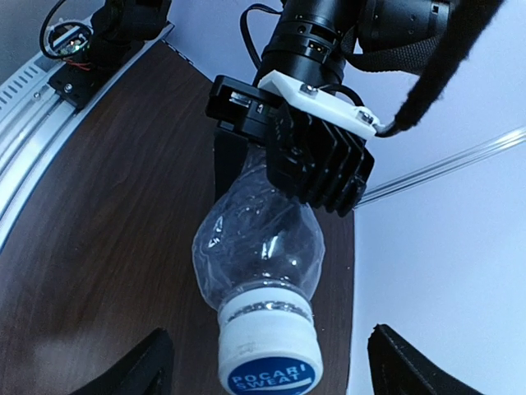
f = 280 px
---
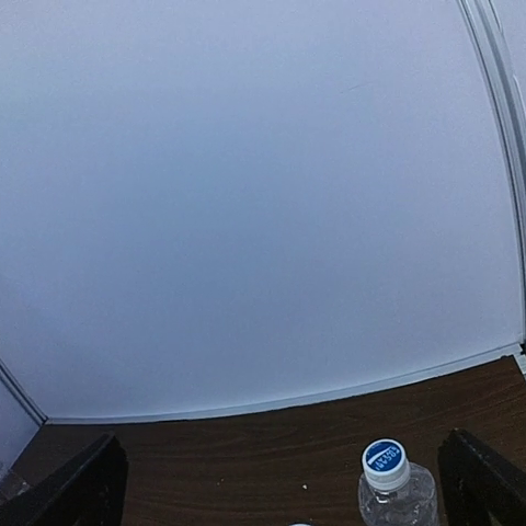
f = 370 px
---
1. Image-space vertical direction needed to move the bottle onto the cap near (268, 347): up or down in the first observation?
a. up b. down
b
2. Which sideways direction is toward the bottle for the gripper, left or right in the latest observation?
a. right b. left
a
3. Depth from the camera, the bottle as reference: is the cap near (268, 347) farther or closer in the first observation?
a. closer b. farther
a
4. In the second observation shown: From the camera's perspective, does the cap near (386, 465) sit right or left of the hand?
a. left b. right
b
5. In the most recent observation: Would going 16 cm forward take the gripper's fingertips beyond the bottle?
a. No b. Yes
b
